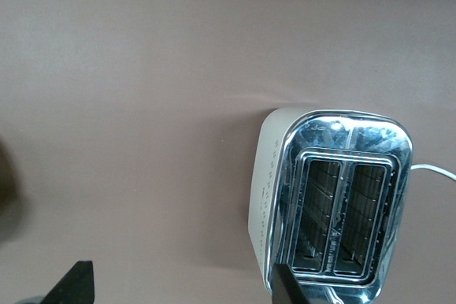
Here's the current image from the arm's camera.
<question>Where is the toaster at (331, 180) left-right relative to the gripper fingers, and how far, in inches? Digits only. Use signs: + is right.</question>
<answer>6.3</answer>
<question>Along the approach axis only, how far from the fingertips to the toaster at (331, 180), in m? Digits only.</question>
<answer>0.195</answer>
